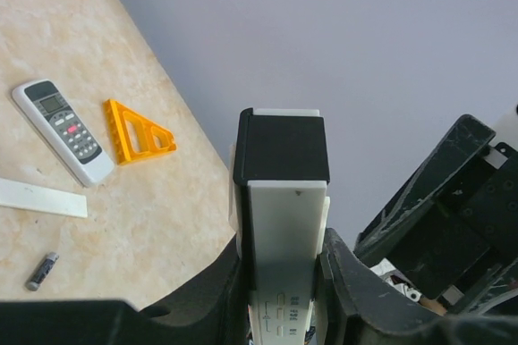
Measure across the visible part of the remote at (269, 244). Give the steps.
Actual size ~ 2.3 cm
Endpoints: (240, 243), (321, 246)
Apparent size = sqrt((321 - 240)**2 + (246 - 243)**2) = 81 px
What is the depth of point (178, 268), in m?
0.57
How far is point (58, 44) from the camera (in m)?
0.52
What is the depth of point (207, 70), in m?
0.79
